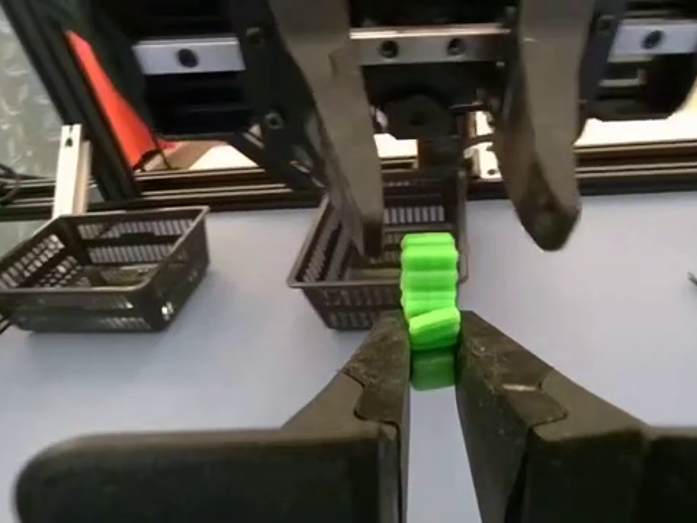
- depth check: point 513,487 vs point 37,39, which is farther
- Point 37,39
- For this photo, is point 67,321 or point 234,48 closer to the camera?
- Point 234,48
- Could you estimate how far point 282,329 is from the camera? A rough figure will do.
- Approximately 35cm
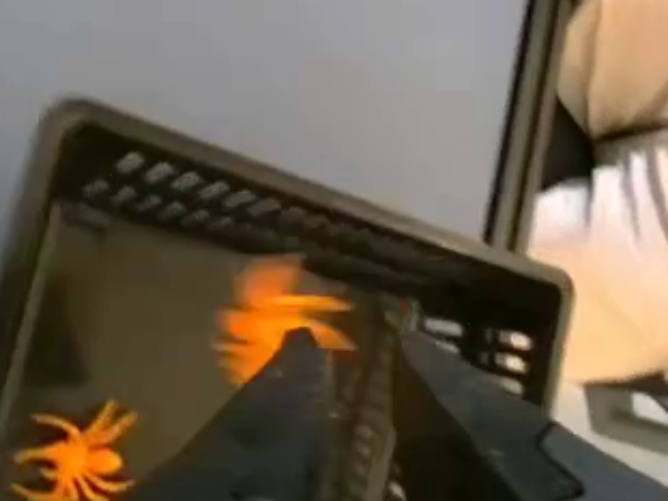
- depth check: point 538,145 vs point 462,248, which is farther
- Point 538,145
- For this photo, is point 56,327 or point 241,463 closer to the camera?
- Point 241,463
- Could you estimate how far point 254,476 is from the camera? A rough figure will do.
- Approximately 6cm
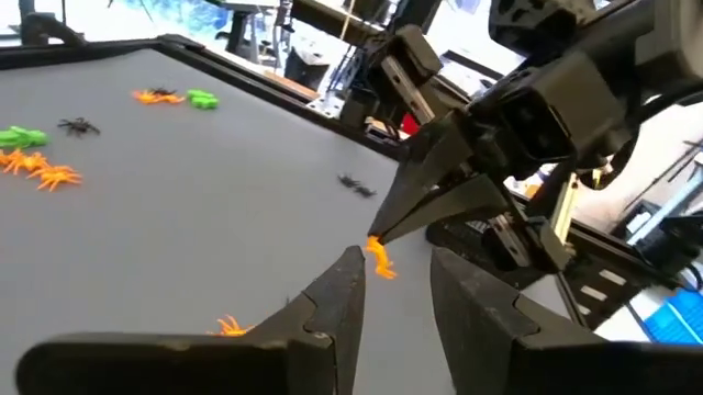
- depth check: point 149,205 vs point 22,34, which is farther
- Point 22,34
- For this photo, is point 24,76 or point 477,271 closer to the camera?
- Point 477,271
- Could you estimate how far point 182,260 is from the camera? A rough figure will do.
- Approximately 28cm
